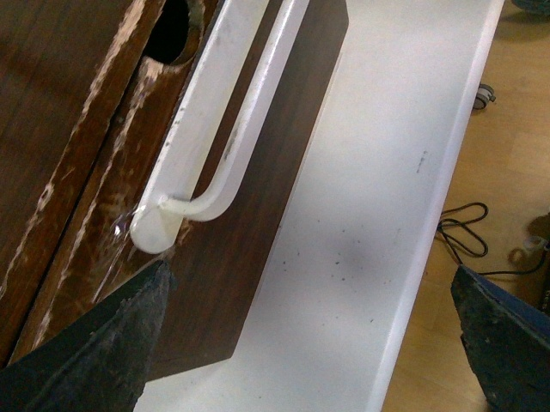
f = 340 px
Pixel (133, 256) sits deeper in the scene than pixel (111, 383), by 8 centimeters.
The depth of pixel (370, 57) is 33 centimeters.
For pixel (496, 330) versus pixel (143, 181), closer to the camera is pixel (496, 330).
